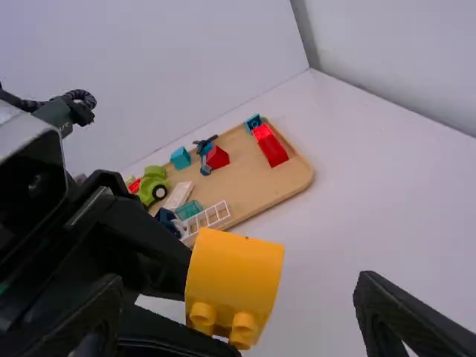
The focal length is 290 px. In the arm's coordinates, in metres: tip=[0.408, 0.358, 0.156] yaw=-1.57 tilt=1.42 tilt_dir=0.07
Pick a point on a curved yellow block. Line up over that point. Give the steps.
Curved yellow block: at (236, 271)
Going straight down, the gripper lands at: (248, 298)
Offset right in the picture ≈ -0.002 m
Offset up in the picture ≈ 0.007 m
Picture right, in the arm's axes = (cos(yaw), sin(yaw)) = (cos(-1.57), sin(-1.57)) = (0.001, -1.000)
Picture up, in the arm's axes = (-sin(yaw), cos(yaw)) = (1.000, 0.001)
Move = offset right × picture right + offset up × picture up = -0.002 × (0.001, -1.000) + 0.007 × (1.000, 0.001) = (0.007, 0.002) m
Goal = tip + move = (0.408, 0.358) + (0.007, 0.002) = (0.415, 0.360) m
Distance to move = √(0.007² + 0.002²) = 0.007 m
Lined up before moving (within 0.02 m)? 0.007 < 0.02, so yes
